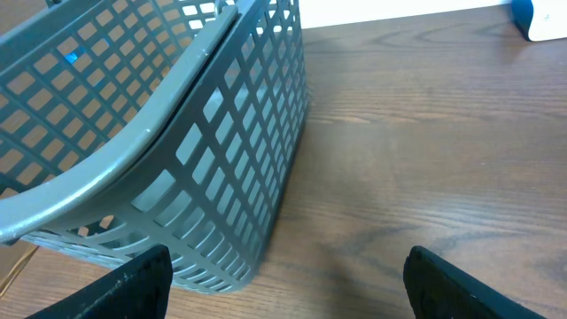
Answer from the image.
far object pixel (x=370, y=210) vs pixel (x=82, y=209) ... pixel (x=370, y=210)
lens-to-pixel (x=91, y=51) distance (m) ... 0.38
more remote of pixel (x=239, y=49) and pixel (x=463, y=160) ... pixel (x=463, y=160)
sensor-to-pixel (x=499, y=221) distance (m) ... 0.33
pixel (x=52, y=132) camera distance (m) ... 0.34
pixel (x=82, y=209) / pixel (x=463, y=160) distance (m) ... 0.43
